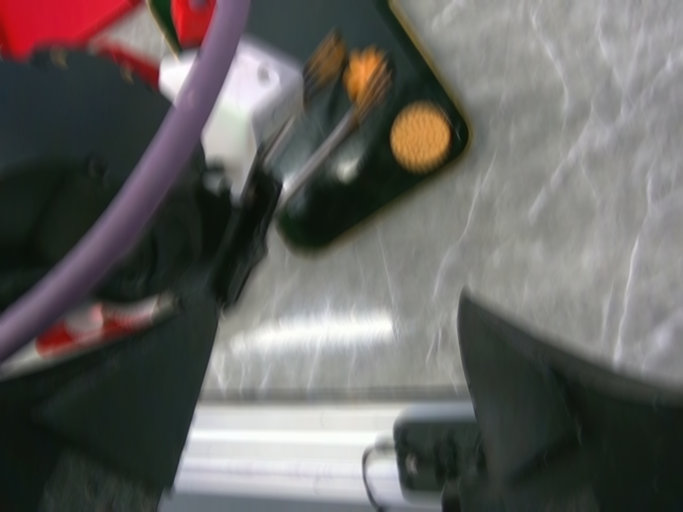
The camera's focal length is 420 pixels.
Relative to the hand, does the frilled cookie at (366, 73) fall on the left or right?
right
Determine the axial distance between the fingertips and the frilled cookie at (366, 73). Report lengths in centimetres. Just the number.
24.8
